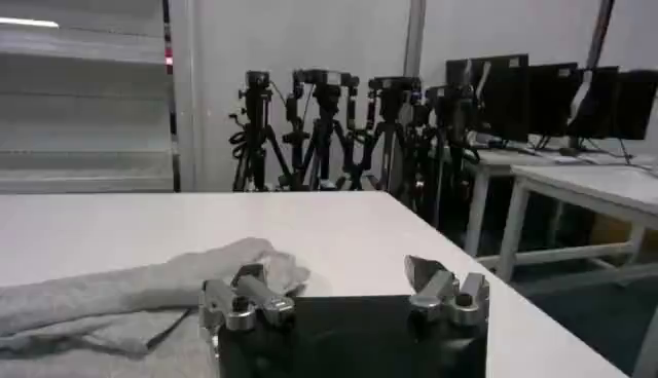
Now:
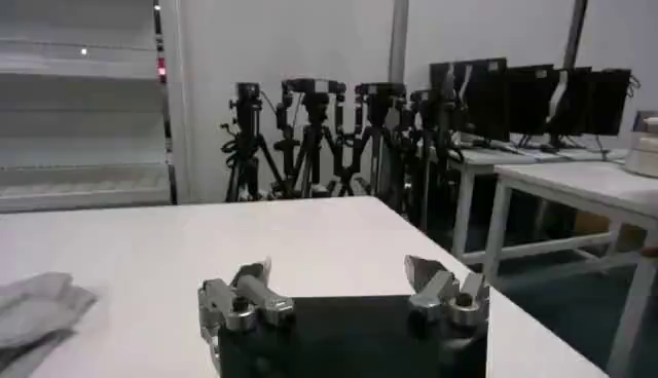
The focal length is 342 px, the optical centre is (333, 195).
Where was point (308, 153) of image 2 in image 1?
[318, 147]
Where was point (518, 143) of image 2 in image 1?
[536, 145]
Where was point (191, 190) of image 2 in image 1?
[196, 180]
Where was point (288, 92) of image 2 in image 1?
[299, 84]
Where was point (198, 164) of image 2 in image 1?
[206, 156]
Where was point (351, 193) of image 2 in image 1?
[361, 189]
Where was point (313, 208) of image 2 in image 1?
[321, 200]
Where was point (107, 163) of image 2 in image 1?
[113, 151]
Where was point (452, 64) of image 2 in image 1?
[470, 60]
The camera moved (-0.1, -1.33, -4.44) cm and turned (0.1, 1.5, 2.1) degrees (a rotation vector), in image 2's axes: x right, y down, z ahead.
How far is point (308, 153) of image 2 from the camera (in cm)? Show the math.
Same point in image 1: (318, 147)
Lens distortion: small
Corrected for the turn = (318, 147) rotated by (-0.1, -1.5, -2.1) degrees = (307, 148)
Parallax in y = 148 - 153 = -5 px, too small to triangulate
Depth ≈ 134.4 cm
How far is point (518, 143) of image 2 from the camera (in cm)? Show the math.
Same point in image 1: (536, 145)
Lens distortion: small
Corrected for the turn = (536, 145) rotated by (-0.1, -1.5, -2.1) degrees = (522, 139)
Parallax in x = 522 - 518 = 4 px, too small to triangulate
Depth ≈ 188.0 cm
